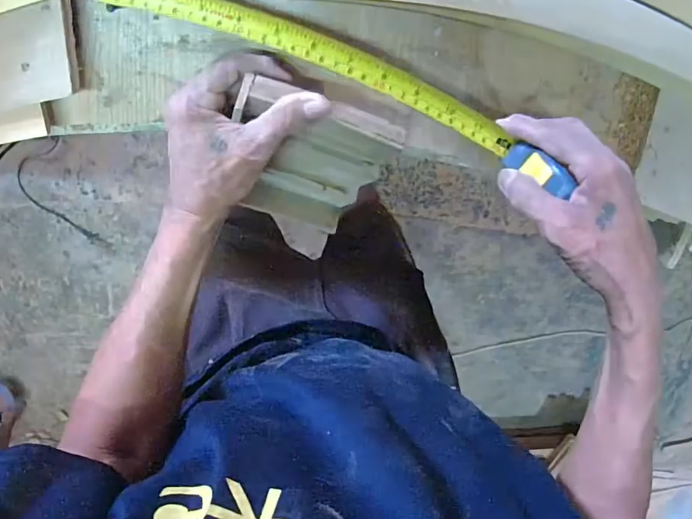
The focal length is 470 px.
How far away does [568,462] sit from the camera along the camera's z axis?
0.330 metres

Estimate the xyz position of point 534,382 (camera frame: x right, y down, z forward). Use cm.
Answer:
(73.8, 42.5, 165.8)

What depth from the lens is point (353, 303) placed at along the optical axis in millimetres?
584

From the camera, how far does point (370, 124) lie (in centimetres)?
33.1

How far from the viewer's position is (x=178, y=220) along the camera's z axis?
32.3 centimetres

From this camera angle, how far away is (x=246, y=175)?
318 mm

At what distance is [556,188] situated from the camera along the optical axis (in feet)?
0.980

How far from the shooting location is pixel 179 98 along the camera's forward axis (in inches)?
11.57

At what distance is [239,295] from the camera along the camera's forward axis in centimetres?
51.3

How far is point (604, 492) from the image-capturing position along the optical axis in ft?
0.906
